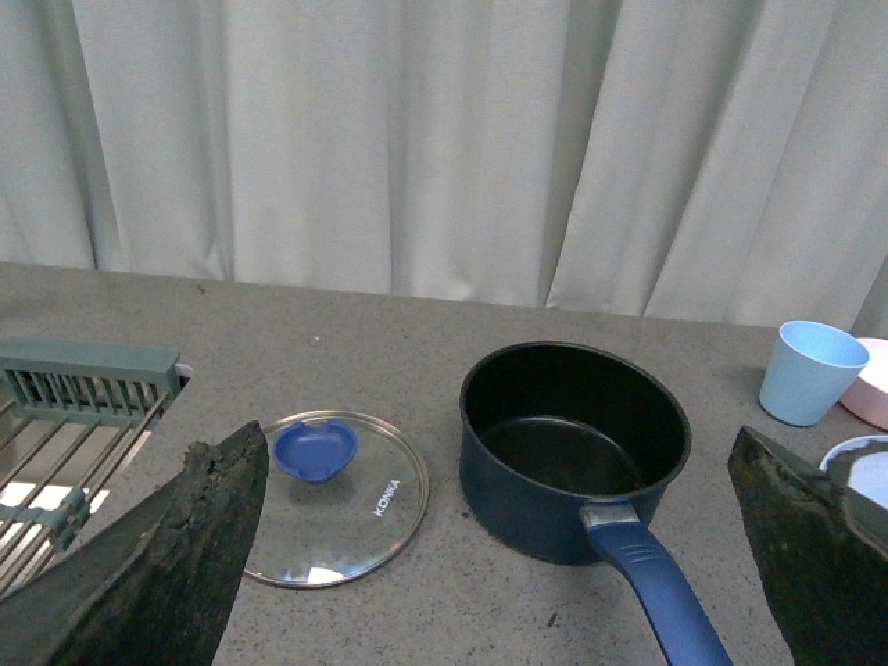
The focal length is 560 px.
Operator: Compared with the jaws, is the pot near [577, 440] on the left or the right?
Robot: Right.
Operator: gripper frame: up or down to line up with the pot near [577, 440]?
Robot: Down.
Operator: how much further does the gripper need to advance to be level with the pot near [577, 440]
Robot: About 310 mm.
